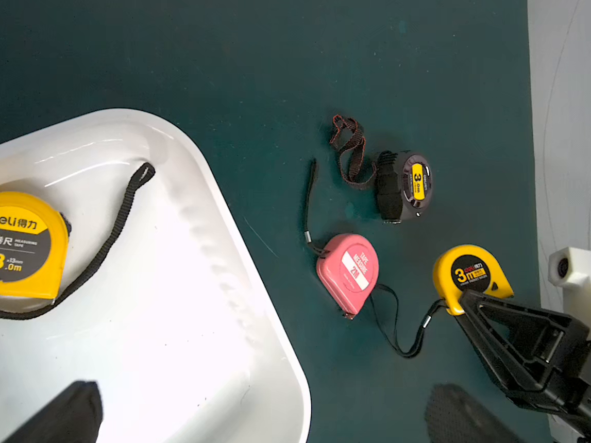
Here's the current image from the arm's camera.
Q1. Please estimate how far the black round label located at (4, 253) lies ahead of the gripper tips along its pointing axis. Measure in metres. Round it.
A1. approximately 0.10 metres

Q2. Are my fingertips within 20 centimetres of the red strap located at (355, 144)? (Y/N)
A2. N

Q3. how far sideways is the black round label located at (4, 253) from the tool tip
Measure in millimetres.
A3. left by 143 millimetres

